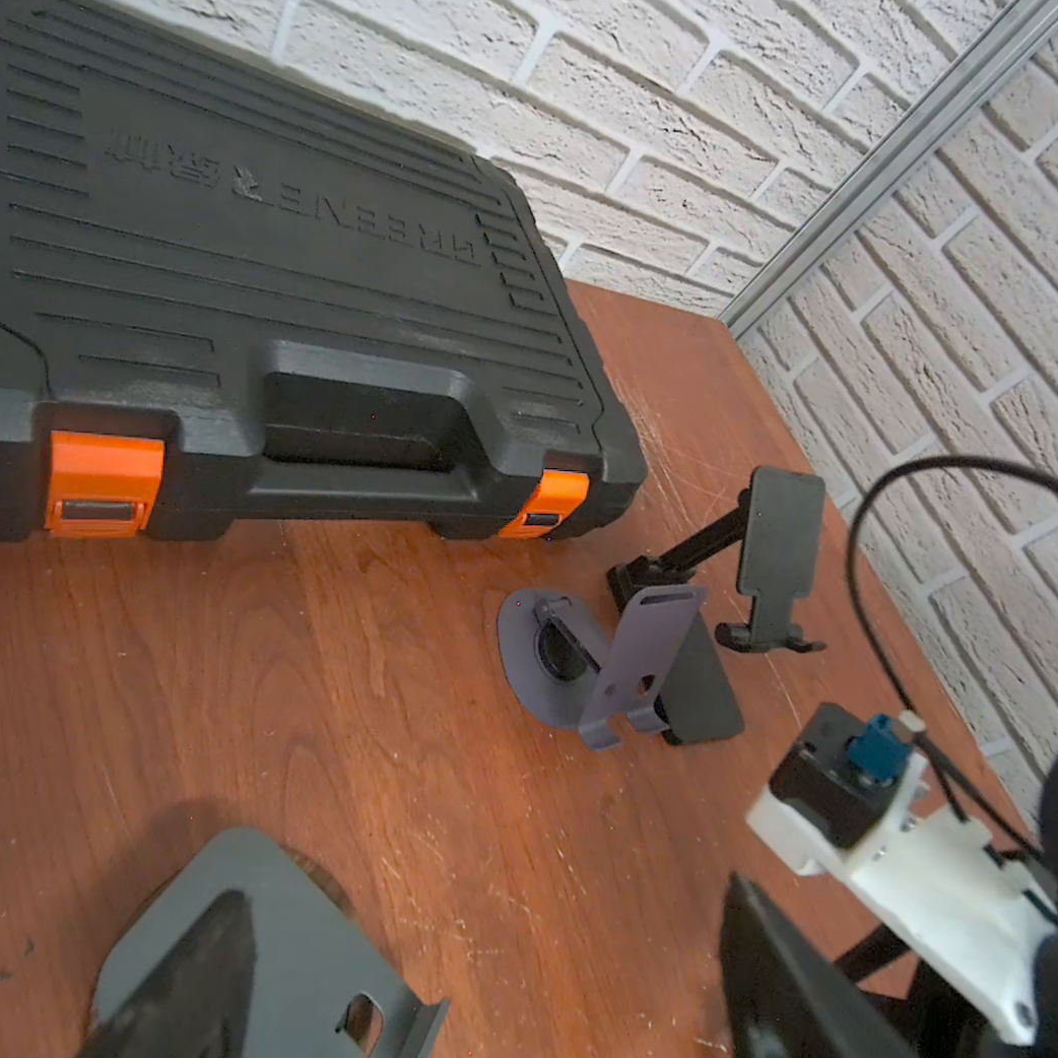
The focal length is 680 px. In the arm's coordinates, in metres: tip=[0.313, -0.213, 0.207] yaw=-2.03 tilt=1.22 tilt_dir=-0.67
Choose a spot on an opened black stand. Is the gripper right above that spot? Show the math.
Opened black stand: at (780, 538)
Spot straight below the gripper: (193, 1037)
Gap right in the picture ≈ 0.240 m
Gap up in the picture ≈ 0.217 m
Picture right, in the arm's axes = (cos(yaw), sin(yaw)) = (cos(-2.03), sin(-2.03)) = (-0.443, -0.896)
Picture up, in the arm's axes = (-sin(yaw), cos(yaw)) = (0.896, -0.443)
Move = gap right × picture right + gap up × picture up = 0.240 × (-0.443, -0.896) + 0.217 × (0.896, -0.443) = (0.088, -0.311) m
Target = tip + move = (0.313, -0.213) + (0.088, -0.311) = (0.401, -0.524) m
Distance to move = √(0.088² + (-0.311)²) = 0.323 m
Lined up (within 0.02 m)? 0.323 ≥ 0.02, so no
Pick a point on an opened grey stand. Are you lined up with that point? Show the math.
Opened grey stand: at (643, 671)
Spot straight below the gripper: (193, 1037)
Gap right in the picture ≈ 0.176 m
Gap up in the picture ≈ 0.149 m
Picture right, in the arm's axes = (cos(yaw), sin(yaw)) = (cos(-2.03), sin(-2.03)) = (-0.443, -0.896)
Picture up, in the arm's axes = (-sin(yaw), cos(yaw)) = (0.896, -0.443)
Move = gap right × picture right + gap up × picture up = 0.176 × (-0.443, -0.896) + 0.149 × (0.896, -0.443) = (0.056, -0.224) m
Target = tip + move = (0.313, -0.213) + (0.056, -0.224) = (0.369, -0.437) m
Distance to move = √(0.056² + (-0.224)²) = 0.231 m
Lined up (within 0.02 m)? 0.231 ≥ 0.02, so no
